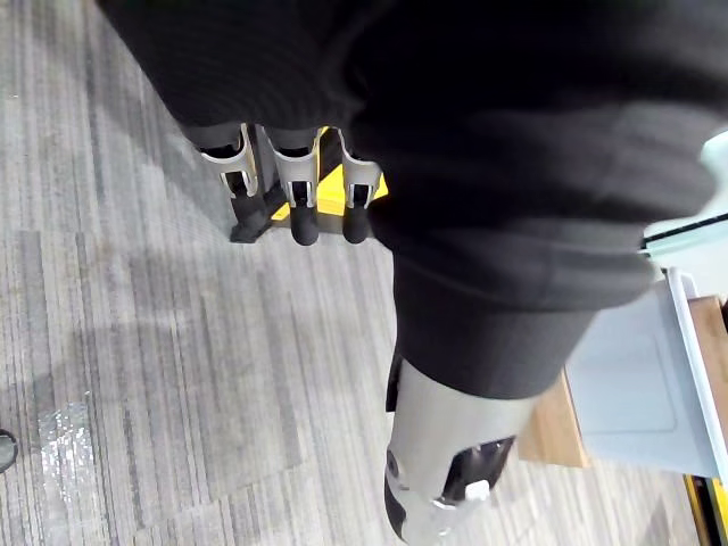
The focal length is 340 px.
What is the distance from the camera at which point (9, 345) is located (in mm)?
446

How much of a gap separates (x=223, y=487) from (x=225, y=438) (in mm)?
74

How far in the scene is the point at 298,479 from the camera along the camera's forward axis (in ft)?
2.080

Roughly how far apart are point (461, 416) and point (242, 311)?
626 millimetres

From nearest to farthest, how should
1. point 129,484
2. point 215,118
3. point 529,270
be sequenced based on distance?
1. point 529,270
2. point 215,118
3. point 129,484

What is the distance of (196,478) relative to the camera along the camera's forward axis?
0.537 m

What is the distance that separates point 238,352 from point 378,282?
400mm

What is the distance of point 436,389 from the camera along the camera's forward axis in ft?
0.260

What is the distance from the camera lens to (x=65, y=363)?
476 millimetres

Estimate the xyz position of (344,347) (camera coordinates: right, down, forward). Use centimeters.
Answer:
(-6.4, 14.0, 77.2)

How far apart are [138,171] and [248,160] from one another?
588mm

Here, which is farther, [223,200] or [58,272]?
[223,200]

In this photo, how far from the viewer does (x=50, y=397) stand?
458mm

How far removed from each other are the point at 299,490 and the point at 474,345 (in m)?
0.688

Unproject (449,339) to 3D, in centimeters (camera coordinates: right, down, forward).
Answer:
(1.6, 1.1, 7.0)

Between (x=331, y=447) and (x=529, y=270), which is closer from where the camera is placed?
(x=529, y=270)

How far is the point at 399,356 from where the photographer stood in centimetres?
8.6

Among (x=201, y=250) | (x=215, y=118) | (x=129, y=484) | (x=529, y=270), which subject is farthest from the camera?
(x=201, y=250)

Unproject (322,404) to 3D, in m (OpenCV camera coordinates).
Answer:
(-0.102, 0.243, 0.702)

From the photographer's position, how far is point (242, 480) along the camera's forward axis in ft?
1.889

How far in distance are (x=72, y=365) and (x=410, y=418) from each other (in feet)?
1.925

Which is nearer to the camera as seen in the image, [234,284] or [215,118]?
[215,118]

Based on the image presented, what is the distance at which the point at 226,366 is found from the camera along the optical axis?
604 mm
